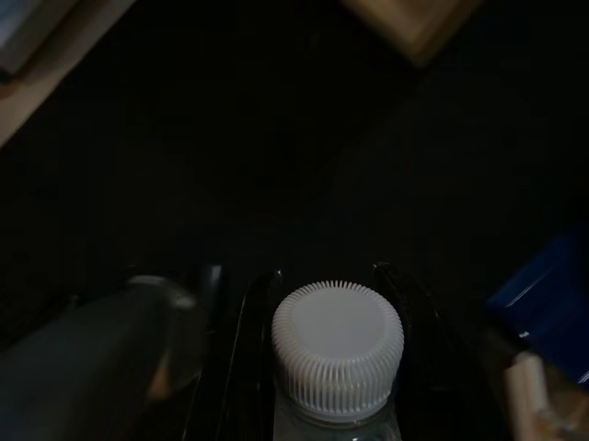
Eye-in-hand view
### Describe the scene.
A bottle with a white screw cap stands at the bottom of a dim view, with dark gripper fingers on either side of it. Around it is a mostly black surface, with a blue object at the right and blurry wooden-looking and pale items near the edges.

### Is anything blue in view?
Yes, at the right edge.

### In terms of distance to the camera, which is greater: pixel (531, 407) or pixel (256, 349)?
pixel (531, 407)

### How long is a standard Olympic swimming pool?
A standard Olympic swimming pool is 50 metres long.

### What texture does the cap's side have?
The side of the cap is covered in fine vertical ridges.

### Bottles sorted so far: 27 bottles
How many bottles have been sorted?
So far, 27 bottles have been sorted.

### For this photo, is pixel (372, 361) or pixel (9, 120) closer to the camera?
pixel (372, 361)

